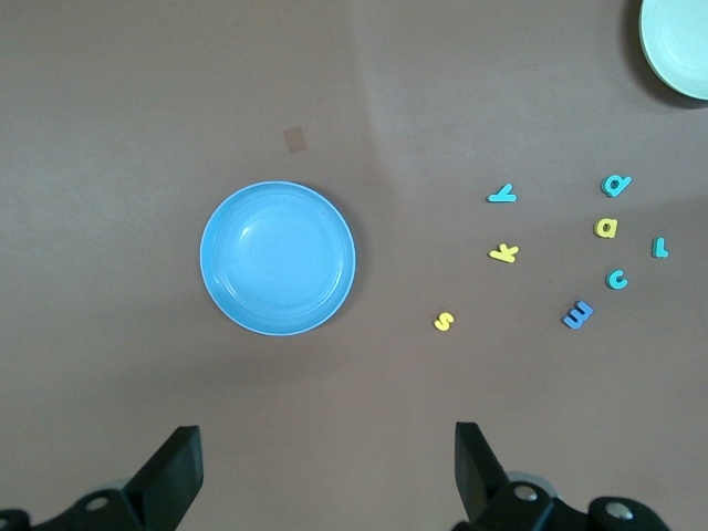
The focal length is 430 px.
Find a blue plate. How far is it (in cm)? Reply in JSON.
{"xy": [279, 257], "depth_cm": 56.1}
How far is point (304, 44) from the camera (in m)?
0.52
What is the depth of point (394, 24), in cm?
52.0
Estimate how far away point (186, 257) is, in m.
0.57
